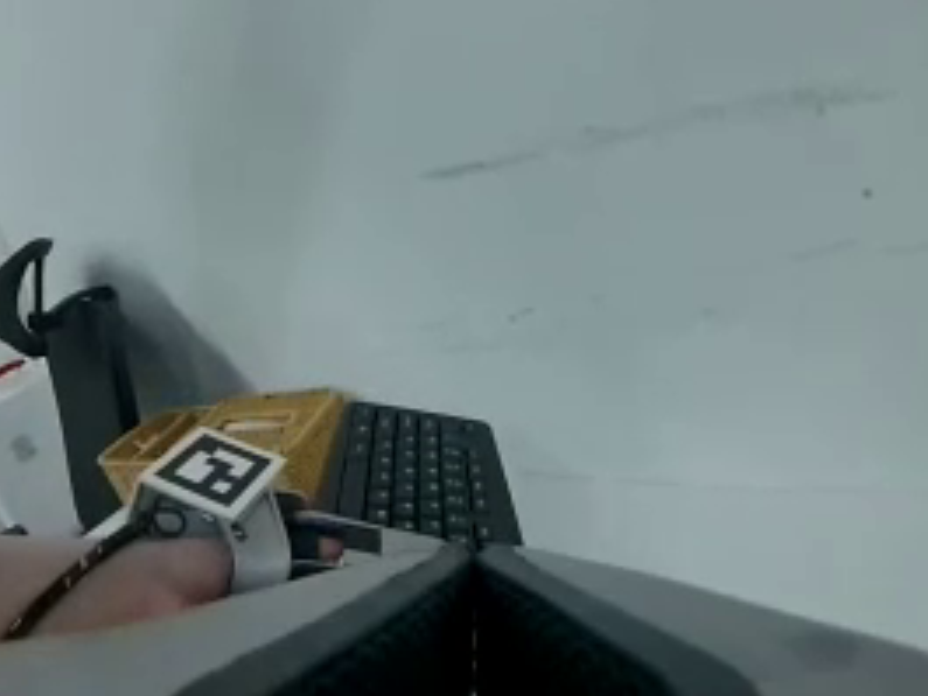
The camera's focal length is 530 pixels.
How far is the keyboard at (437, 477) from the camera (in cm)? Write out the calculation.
Real size ≈ 13.8 cm
Opposite edges: (341, 460), (506, 490)
Apparent size = √((506 − 341)² + (490 − 460)²) = 168 px
Distance = focal length × real size / apparent size = 530 × 13.8 / 168 = 43.5 cm
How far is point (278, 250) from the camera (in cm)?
56.4
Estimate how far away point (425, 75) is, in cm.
40.8
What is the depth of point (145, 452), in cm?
57.1
